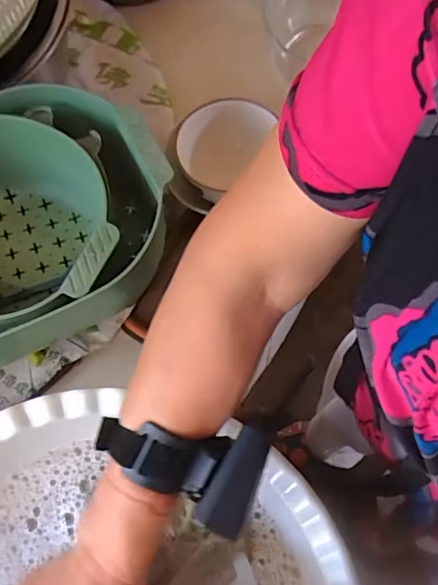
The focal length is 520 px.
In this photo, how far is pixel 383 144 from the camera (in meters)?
0.209

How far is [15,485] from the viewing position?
45.0cm

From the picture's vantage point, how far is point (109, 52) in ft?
2.340

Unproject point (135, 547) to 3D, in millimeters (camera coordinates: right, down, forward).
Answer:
(-49, 150, 294)

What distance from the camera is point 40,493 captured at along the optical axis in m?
0.446

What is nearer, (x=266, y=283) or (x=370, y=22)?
(x=370, y=22)

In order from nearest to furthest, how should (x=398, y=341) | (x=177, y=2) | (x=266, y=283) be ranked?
(x=398, y=341), (x=266, y=283), (x=177, y=2)

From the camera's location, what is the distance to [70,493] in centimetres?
44.7

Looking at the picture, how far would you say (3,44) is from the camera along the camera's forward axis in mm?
519

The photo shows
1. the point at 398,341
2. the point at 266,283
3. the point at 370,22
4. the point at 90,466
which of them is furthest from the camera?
the point at 90,466

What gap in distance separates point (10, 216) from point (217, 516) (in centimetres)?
40.3

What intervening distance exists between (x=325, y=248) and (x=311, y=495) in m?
0.207

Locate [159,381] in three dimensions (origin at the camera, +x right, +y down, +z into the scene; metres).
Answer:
(-0.034, 0.053, 0.301)

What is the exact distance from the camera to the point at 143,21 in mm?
738

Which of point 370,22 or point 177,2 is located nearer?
point 370,22

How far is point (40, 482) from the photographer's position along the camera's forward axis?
0.449 metres

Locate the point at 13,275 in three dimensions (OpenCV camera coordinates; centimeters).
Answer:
(-20.5, -1.5, 53.7)

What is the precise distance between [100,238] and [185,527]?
246 millimetres

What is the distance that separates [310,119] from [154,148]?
276 mm

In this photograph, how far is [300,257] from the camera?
27.1cm

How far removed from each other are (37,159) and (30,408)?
9.74 inches

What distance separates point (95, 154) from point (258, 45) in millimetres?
348
